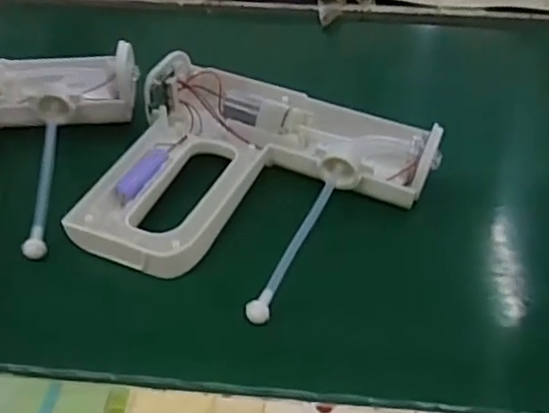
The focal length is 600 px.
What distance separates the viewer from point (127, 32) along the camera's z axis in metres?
0.608

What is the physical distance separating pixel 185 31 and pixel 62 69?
160 millimetres

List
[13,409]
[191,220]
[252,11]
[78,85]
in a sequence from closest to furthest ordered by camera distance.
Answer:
[13,409] < [191,220] < [78,85] < [252,11]

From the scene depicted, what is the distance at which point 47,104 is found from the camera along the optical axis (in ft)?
1.464

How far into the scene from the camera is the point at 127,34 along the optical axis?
0.607 m

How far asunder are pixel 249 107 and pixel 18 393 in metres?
0.253

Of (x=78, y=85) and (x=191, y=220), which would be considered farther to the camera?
(x=78, y=85)

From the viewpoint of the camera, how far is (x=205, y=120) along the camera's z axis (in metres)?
0.485

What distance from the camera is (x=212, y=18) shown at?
23.98 inches

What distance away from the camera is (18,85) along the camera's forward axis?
0.473m

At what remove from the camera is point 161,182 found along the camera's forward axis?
41.6 centimetres

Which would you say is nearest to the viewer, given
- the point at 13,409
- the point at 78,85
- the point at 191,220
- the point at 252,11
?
the point at 13,409

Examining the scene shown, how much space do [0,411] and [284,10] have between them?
0.448m

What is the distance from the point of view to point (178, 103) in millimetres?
476

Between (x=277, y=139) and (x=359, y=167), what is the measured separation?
0.066m

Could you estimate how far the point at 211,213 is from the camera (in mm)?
392

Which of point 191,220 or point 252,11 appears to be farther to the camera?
point 252,11

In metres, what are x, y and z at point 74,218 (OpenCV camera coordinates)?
(-0.131, 0.008, 0.387)

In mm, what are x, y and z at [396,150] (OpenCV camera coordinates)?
(84, -39, 429)

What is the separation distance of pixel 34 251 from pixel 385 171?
0.809 ft

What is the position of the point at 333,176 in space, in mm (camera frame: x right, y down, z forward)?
(40, -21, 419)

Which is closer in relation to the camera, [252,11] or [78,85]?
[78,85]
